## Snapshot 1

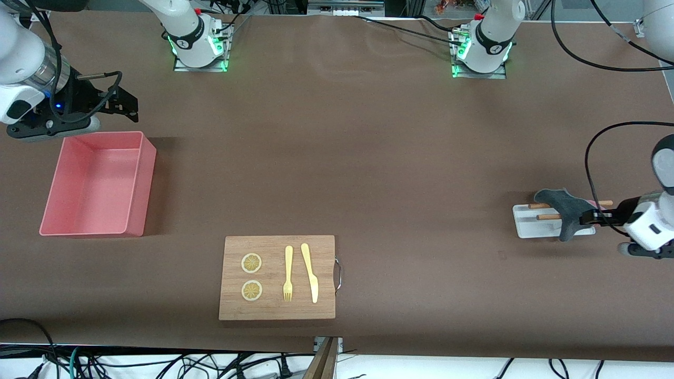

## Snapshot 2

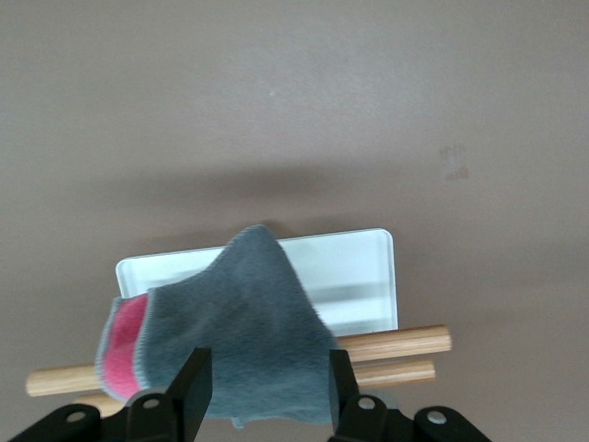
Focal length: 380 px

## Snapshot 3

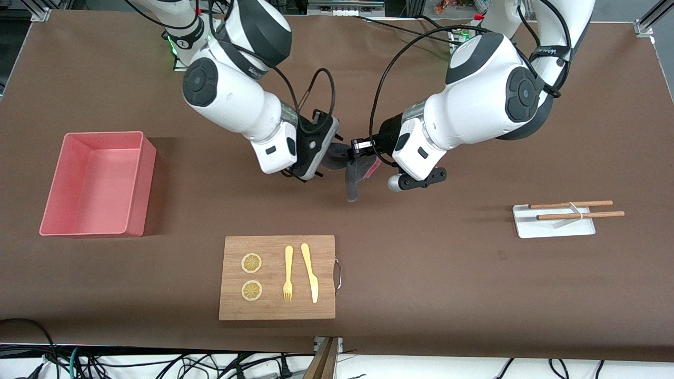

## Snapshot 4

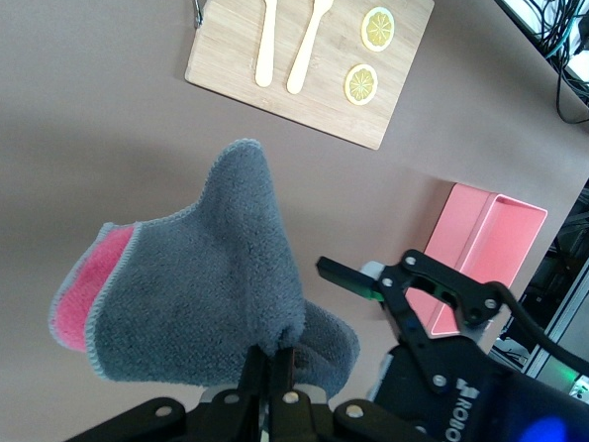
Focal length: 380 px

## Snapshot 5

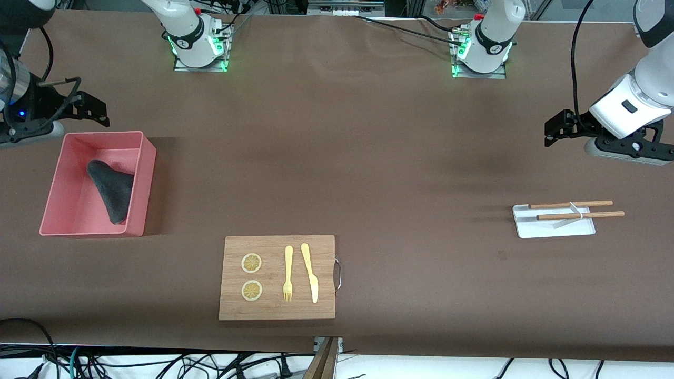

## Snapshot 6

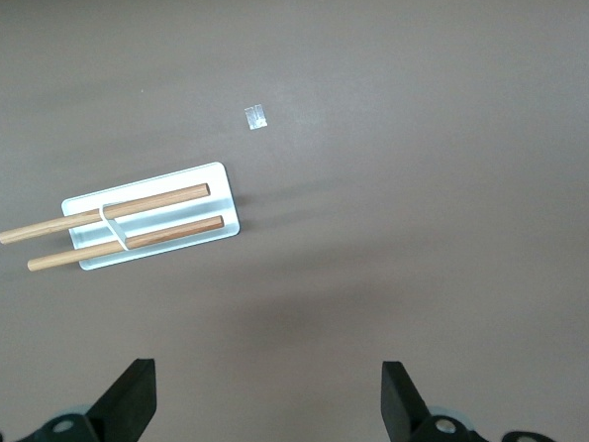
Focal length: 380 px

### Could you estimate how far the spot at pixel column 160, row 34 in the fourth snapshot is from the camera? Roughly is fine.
Close to 43 centimeters.

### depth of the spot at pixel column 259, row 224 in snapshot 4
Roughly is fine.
Roughly 17 centimeters.

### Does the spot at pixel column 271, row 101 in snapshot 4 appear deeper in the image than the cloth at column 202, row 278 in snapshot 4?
yes

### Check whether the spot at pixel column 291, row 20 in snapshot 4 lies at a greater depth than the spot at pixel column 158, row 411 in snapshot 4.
yes

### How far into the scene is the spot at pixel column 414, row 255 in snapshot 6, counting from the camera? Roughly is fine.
55 centimeters or so.

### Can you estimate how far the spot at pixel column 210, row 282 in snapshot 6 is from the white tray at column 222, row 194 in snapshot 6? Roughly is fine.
13 centimeters or so.

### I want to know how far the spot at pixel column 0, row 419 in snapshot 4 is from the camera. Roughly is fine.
About 50 centimeters from the camera.

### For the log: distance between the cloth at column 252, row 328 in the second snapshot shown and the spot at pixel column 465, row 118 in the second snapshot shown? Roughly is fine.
roughly 24 centimeters

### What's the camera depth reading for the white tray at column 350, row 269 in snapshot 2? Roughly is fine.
Estimated at 34 centimeters.

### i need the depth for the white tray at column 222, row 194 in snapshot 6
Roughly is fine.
55 centimeters, roughly.

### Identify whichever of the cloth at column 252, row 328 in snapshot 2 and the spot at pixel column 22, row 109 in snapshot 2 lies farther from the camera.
The spot at pixel column 22, row 109 in snapshot 2 lies farther out.

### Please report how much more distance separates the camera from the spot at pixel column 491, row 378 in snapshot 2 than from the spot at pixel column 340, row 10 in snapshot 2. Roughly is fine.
by 7 centimeters

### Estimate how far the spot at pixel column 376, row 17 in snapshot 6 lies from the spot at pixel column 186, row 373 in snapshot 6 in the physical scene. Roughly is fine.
Approximately 58 centimeters.

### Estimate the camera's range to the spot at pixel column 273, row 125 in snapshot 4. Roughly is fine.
The camera is 55 centimeters from the spot at pixel column 273, row 125 in snapshot 4.

